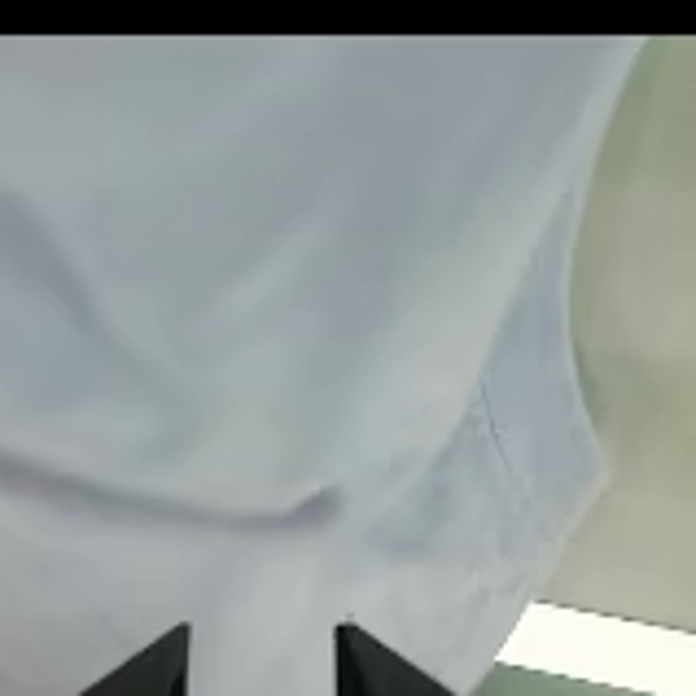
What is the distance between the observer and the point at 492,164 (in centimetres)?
24.5

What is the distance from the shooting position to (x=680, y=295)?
255 mm

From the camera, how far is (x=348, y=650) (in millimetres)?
176

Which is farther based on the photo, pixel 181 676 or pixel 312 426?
pixel 312 426

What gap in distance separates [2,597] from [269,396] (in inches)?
4.75

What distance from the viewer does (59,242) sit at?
262 millimetres

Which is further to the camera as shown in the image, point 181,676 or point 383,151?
point 383,151

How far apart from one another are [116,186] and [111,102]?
0.066 feet

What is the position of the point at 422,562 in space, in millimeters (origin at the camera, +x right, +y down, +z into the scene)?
(22, 63, 294)

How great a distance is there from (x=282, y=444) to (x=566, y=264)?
9.0cm

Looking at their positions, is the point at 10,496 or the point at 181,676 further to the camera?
the point at 10,496

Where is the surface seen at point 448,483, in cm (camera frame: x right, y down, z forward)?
(2.8, 3.8, 28.2)

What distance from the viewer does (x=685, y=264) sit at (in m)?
0.25

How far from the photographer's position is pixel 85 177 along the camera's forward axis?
25.4 cm

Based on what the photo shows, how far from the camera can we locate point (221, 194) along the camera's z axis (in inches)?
9.97

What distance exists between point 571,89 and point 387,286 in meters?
0.06

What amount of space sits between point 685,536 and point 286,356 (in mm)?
120

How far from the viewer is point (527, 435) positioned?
0.899 feet

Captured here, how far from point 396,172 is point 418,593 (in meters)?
0.13

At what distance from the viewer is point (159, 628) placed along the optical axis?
0.31 meters

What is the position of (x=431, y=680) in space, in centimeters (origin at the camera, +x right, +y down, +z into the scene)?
(1.4, 5.4, 16.1)
